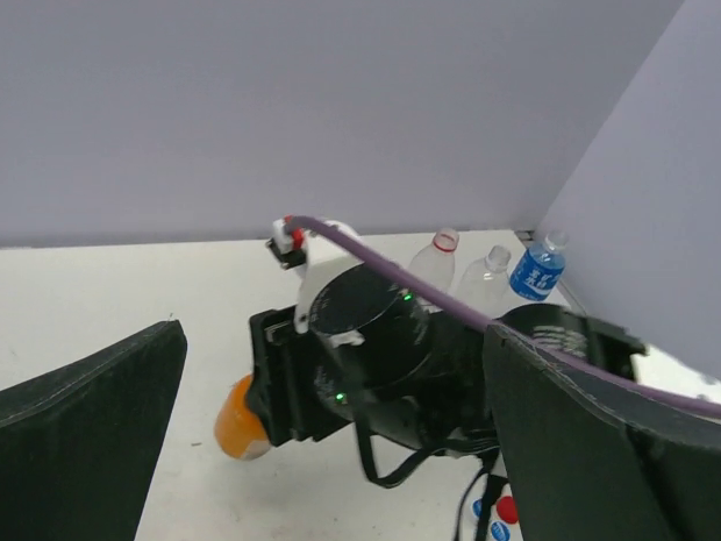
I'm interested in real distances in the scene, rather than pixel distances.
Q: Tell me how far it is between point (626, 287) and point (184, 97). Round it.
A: 0.83 m.
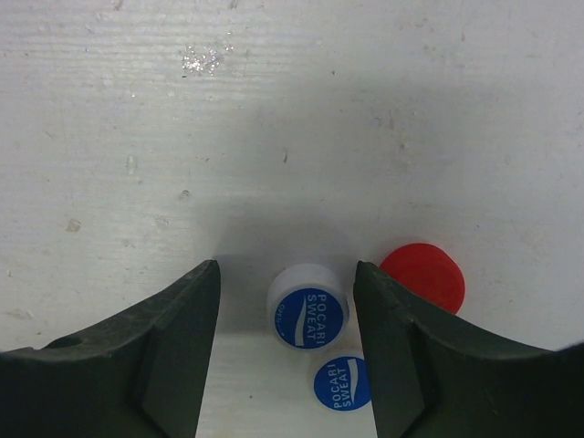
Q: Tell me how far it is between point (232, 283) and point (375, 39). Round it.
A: 0.10 m.
